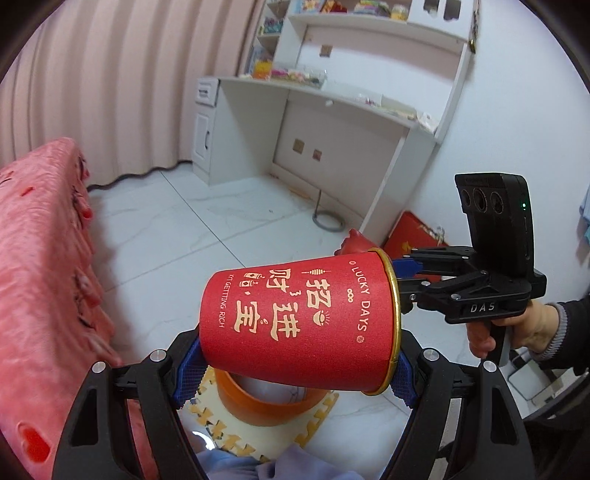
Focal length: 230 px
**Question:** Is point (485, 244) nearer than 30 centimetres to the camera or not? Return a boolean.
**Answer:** true

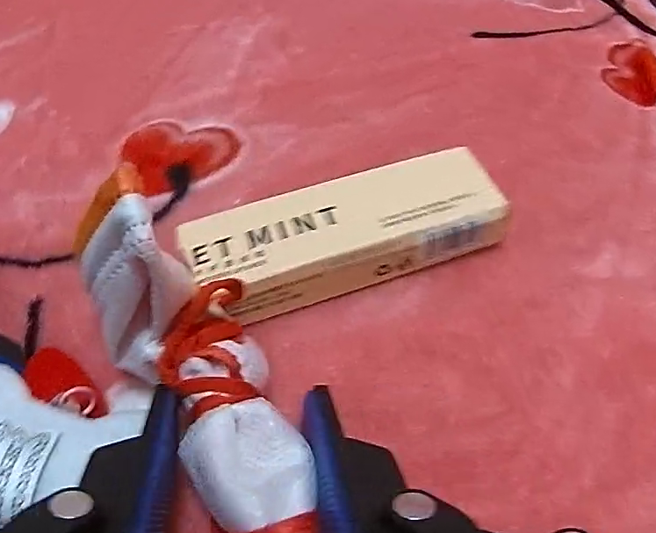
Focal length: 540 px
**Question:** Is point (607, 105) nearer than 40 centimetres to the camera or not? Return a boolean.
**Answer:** true

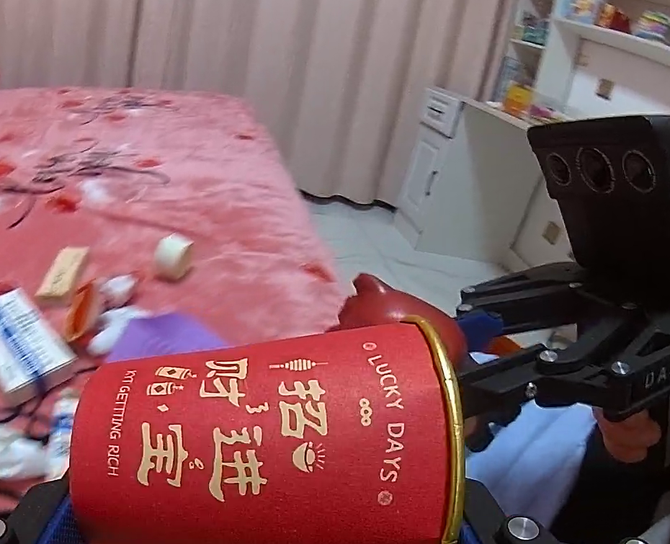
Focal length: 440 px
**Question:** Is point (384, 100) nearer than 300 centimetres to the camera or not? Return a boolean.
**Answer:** true

